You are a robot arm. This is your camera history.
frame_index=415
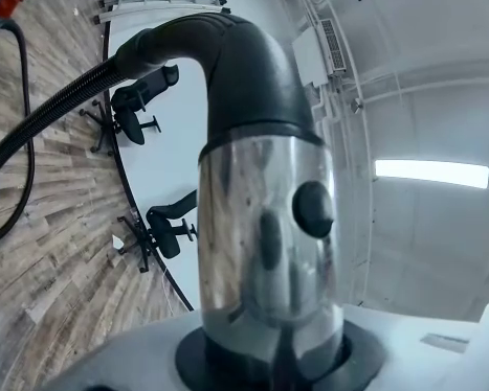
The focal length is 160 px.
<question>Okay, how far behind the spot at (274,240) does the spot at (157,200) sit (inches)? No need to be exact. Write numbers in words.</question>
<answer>seventy-nine inches</answer>
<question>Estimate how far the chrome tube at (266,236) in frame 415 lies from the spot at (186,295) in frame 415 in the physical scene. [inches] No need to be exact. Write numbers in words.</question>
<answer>one hundred fourteen inches</answer>
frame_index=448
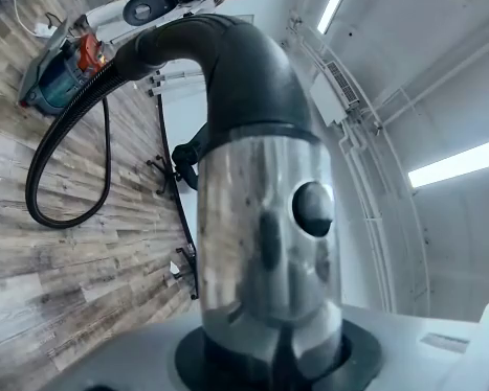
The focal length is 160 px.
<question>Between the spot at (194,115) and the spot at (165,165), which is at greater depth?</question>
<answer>the spot at (194,115)</answer>
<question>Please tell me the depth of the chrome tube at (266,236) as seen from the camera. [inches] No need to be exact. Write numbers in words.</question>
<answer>two inches</answer>
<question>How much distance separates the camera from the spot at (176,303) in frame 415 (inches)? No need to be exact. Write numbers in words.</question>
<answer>eighty-two inches</answer>
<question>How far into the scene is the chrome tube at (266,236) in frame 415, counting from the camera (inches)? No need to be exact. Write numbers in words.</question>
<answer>two inches</answer>
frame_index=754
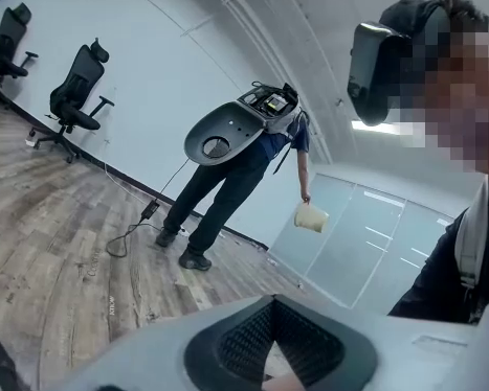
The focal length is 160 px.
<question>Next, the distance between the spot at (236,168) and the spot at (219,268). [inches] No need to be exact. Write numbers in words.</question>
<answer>thirty-two inches</answer>
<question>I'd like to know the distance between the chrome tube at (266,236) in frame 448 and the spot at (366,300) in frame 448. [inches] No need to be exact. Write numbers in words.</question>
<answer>one hundred forty-one inches</answer>
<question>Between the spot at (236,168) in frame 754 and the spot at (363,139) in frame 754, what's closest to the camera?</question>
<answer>the spot at (236,168) in frame 754</answer>
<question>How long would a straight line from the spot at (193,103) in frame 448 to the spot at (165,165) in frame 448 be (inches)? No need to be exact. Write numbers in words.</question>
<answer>fifty-nine inches</answer>
